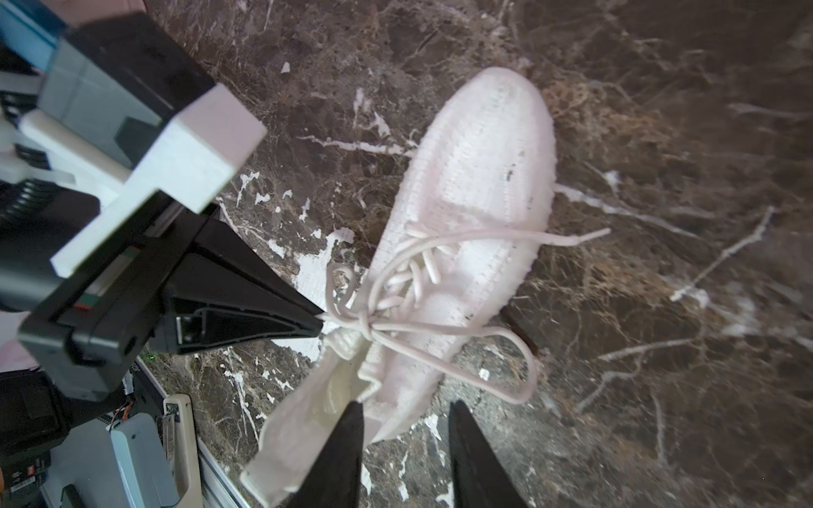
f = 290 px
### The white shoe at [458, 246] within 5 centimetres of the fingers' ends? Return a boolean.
False

